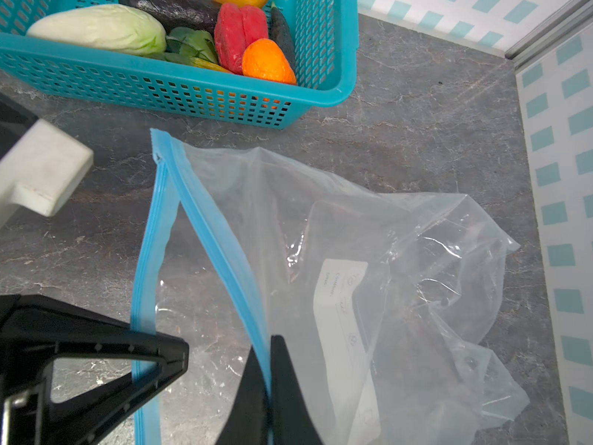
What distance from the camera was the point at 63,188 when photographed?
8.9 centimetres

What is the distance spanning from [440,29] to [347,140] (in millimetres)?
308

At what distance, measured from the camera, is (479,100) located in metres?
0.421

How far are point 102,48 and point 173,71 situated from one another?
0.126 meters

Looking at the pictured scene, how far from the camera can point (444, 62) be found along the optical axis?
0.417 metres

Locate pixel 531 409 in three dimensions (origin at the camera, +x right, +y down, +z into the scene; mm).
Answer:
(276, 207, 338)

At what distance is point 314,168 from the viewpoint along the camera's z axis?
310 mm

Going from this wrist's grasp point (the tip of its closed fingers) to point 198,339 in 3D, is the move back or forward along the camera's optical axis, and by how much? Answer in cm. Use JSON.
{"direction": "forward", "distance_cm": 14.7}

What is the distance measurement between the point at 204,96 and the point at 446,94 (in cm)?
37.0

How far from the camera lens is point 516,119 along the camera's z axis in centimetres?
43.5

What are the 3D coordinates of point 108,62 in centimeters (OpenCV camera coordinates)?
(-13.9, -11.0, 16.4)

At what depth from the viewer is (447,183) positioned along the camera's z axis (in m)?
0.370

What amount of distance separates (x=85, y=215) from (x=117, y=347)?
0.612 ft

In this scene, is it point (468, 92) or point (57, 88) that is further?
point (468, 92)

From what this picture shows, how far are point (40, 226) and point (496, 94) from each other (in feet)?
2.105

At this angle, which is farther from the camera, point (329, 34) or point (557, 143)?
point (557, 143)

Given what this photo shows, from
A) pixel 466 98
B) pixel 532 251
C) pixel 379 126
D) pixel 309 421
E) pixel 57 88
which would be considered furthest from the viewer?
pixel 466 98

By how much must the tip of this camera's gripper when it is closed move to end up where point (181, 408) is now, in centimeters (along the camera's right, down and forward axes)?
(-9.7, 11.6, 13.3)

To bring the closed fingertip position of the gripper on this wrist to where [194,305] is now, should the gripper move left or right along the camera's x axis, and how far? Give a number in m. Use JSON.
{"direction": "left", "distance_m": 0.094}

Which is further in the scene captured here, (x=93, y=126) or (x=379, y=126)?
(x=379, y=126)

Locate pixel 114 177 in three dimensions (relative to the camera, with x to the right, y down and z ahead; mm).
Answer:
(-195, -45, 245)

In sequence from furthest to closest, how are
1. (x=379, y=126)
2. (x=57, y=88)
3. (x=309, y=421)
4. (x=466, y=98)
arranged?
1. (x=466, y=98)
2. (x=379, y=126)
3. (x=57, y=88)
4. (x=309, y=421)

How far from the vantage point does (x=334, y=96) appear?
215mm

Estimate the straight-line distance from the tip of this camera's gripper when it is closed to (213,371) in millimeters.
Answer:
186

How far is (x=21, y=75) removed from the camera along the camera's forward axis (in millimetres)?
200

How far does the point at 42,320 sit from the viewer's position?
0.095 metres

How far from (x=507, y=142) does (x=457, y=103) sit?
9.6 centimetres
